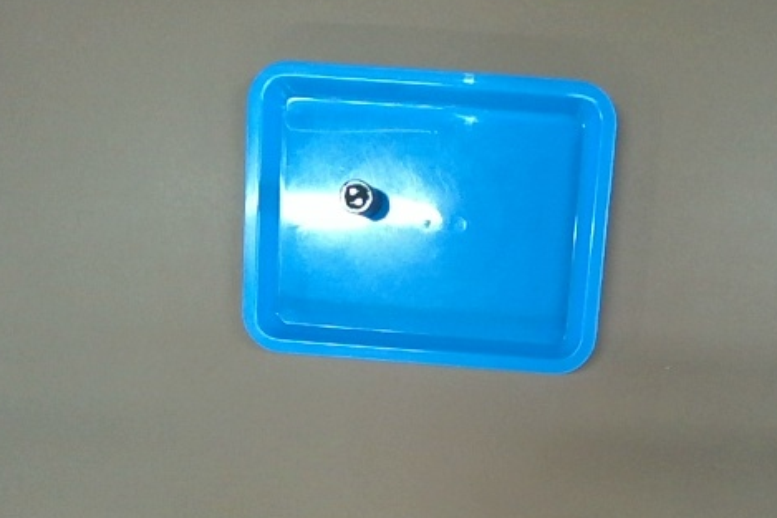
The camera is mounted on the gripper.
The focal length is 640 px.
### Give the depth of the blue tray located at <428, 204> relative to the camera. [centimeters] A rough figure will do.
About 61 centimeters.

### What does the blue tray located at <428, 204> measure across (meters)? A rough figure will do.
Looks like 0.33 meters.

